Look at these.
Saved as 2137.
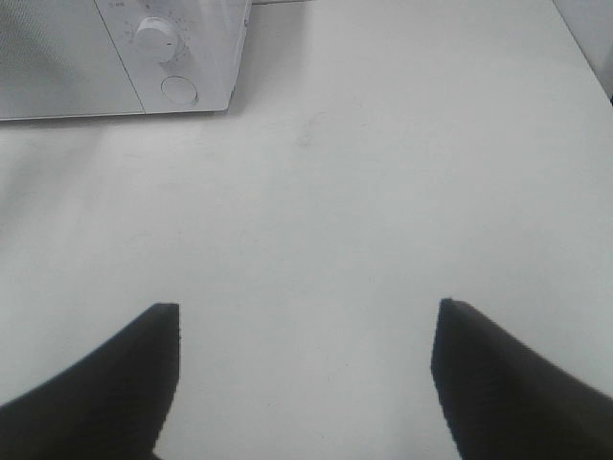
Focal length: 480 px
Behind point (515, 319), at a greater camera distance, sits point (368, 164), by 111 millimeters.
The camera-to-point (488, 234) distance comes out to 403 millimeters.
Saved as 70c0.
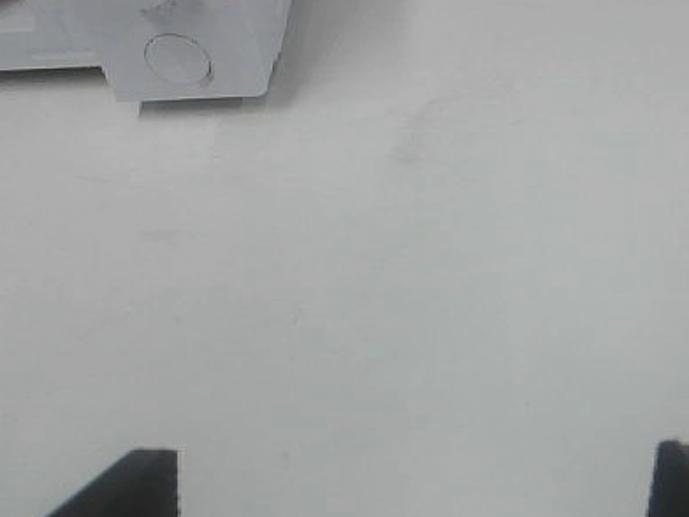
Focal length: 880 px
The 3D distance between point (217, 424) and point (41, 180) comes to 205 millimeters.
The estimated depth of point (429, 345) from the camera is 407 millimeters.
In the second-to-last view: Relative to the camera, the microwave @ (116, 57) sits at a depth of 457 millimeters.
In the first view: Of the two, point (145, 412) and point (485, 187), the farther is point (485, 187).
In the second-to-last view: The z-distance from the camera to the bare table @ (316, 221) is 426 millimeters.
